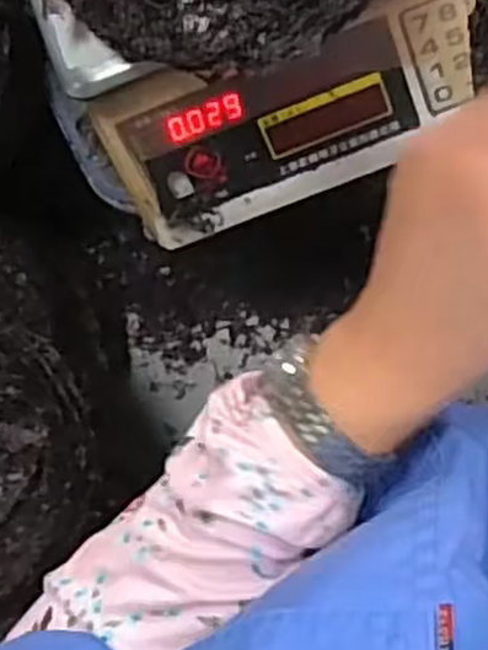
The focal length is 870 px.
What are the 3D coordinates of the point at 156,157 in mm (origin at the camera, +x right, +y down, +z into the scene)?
(-59, -113, 584)

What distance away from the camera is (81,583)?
0.36 metres

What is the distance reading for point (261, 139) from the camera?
0.58m

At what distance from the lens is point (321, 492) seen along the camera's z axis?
32.8cm

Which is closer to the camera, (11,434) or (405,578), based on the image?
(405,578)

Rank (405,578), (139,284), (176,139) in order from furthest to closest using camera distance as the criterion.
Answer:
(139,284) → (176,139) → (405,578)

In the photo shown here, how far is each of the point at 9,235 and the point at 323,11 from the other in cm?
38.7

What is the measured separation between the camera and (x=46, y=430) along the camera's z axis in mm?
608

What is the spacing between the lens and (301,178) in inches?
23.62

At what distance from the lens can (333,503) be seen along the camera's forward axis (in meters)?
0.33

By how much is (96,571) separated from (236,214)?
31.3 centimetres

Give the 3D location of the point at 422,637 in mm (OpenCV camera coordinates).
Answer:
(50, 87, 250)

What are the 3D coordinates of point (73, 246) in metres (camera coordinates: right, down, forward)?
(-0.164, -0.077, 0.846)

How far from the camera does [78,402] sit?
67.0 cm

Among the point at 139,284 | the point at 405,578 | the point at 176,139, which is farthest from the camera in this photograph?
the point at 139,284

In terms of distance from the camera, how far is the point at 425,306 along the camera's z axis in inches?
11.87

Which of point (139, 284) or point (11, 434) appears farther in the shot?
point (139, 284)

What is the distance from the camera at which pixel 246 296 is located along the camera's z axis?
2.691 feet

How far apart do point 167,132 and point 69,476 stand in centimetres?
26.2

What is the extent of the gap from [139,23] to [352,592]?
33.9cm

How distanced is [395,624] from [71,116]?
0.52m

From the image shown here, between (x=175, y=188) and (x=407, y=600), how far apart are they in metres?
0.39
